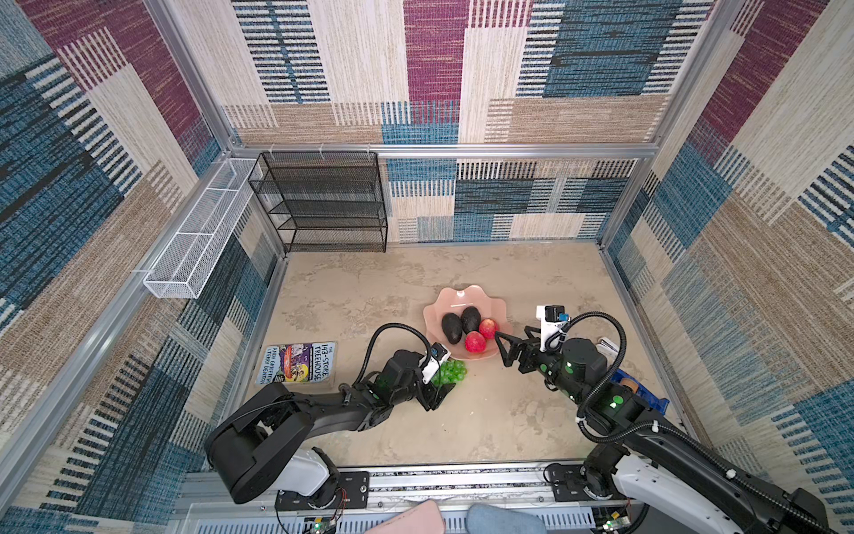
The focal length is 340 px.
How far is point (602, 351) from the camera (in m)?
0.950
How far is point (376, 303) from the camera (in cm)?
107.5
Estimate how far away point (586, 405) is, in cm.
58.2
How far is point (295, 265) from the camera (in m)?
1.187
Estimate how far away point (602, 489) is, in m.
0.667
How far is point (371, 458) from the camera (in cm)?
79.3
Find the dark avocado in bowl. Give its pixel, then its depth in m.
(471, 317), 0.970 m
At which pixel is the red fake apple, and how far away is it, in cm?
(475, 342), 90.7 cm
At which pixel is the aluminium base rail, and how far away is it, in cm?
(460, 489), 76.4 cm
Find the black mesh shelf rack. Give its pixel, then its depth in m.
(317, 202), 1.129 m
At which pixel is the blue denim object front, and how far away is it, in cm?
(483, 515), 69.3 cm
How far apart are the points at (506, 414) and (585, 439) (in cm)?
19.2
